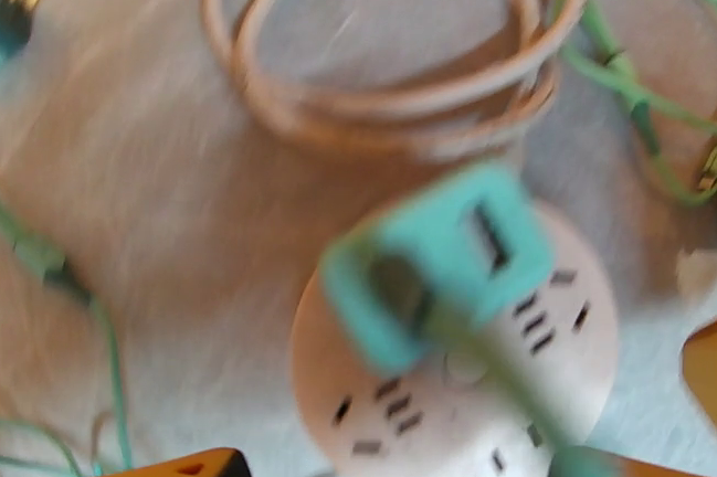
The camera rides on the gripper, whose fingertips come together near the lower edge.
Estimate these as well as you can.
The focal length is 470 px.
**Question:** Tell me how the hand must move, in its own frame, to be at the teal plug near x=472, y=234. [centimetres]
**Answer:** Right 1.2 centimeters, up 4.8 centimeters and forward 1.2 centimeters.

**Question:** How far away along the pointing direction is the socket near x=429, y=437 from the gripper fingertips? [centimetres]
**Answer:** Approximately 2.6 centimeters.

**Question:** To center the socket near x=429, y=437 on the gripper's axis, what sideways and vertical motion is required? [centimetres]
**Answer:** Right 0.9 centimeters and down 2.5 centimeters.

